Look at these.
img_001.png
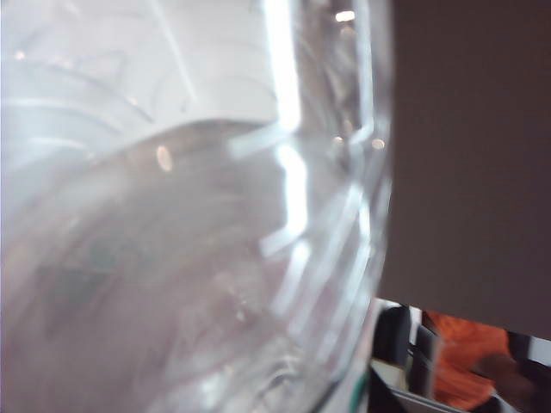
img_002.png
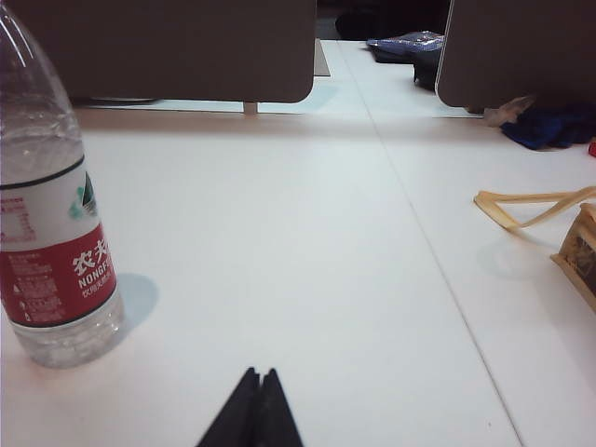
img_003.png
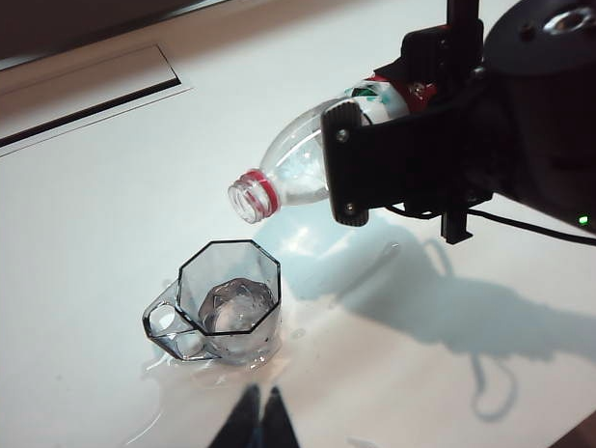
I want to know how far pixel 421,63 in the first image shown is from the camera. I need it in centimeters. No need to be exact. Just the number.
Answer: 42
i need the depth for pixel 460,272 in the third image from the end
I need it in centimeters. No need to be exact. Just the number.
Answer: 50
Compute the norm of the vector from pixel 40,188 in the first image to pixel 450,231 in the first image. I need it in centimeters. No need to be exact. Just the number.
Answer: 44
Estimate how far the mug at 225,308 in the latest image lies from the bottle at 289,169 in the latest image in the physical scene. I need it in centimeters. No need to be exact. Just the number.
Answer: 19
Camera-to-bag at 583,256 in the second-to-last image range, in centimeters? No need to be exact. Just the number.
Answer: 35
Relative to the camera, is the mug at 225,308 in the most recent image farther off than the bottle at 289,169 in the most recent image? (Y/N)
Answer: Y
